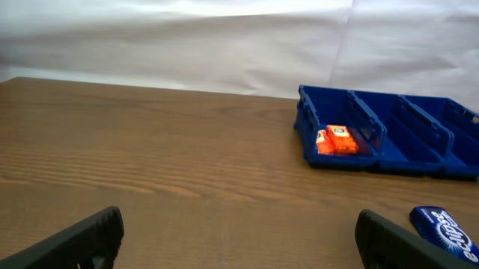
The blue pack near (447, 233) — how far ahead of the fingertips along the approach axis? ~136 mm.
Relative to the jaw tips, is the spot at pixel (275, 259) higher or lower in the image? Lower.
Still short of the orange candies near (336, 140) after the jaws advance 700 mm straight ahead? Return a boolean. False
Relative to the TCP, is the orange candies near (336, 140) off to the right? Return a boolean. True
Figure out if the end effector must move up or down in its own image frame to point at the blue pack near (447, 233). Down.
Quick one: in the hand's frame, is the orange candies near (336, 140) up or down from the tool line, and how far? 112 mm down.
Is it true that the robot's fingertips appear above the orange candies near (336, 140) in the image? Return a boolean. False.
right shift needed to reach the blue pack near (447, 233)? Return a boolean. True
